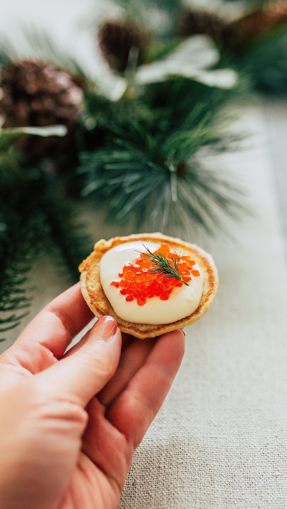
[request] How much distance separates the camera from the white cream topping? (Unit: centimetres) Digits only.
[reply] 17.1
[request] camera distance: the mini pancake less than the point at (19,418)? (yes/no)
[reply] No.
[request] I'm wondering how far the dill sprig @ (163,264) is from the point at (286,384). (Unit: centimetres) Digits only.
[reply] 9.8
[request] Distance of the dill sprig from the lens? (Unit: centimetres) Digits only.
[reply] 17.1
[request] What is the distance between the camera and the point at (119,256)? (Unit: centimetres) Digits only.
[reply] 18.6
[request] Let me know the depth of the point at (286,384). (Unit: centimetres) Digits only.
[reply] 19.9
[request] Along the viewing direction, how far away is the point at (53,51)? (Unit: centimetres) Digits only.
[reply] 25.4
